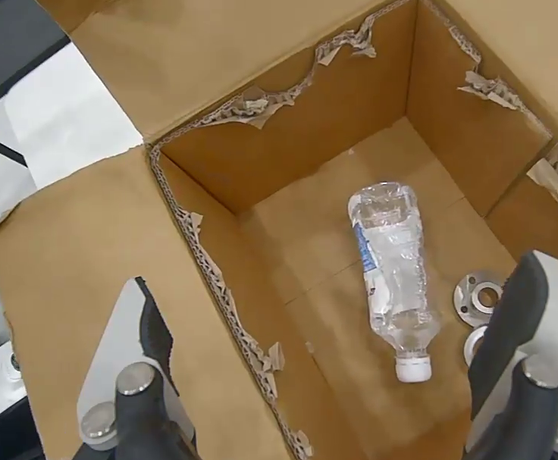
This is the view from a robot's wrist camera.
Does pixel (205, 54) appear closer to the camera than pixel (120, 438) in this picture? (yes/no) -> no
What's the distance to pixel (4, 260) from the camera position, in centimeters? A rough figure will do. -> 26 centimetres
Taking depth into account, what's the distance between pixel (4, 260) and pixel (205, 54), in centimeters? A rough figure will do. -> 19 centimetres
